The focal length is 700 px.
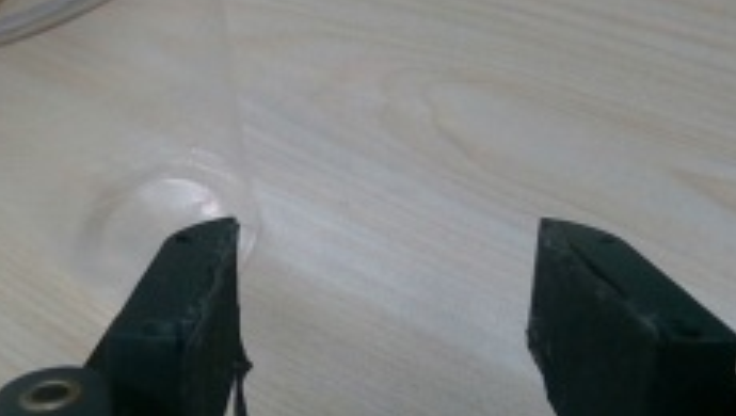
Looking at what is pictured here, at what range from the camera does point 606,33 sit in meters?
0.212

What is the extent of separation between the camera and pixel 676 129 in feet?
0.619

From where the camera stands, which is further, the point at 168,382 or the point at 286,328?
the point at 286,328

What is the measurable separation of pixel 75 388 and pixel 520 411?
0.104m

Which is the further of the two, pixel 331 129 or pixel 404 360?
pixel 331 129

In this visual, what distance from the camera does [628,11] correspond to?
217 mm

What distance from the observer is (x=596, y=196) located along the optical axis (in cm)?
17.7

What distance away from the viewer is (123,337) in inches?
2.74

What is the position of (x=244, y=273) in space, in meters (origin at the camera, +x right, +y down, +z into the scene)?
(-0.031, 0.016, 0.170)

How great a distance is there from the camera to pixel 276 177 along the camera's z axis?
7.35 inches

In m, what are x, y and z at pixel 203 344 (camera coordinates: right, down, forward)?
(-0.018, 0.015, 0.075)

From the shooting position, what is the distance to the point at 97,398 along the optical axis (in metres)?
0.065

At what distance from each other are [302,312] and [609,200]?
0.081 meters

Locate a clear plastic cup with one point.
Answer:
(24, 33)

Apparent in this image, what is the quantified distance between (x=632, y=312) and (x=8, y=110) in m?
0.087

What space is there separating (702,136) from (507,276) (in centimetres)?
6.8

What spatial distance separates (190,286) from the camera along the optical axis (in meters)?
0.080
